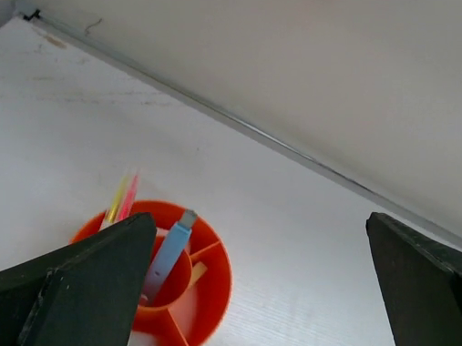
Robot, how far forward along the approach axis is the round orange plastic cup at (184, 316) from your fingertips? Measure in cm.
Roughly 4.2 cm.
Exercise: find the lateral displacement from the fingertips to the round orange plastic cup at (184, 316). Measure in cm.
For the round orange plastic cup at (184, 316): 8.8 cm to the left.
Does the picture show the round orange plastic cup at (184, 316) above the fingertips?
No.
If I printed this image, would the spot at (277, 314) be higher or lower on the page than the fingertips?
The spot at (277, 314) is lower in the image.
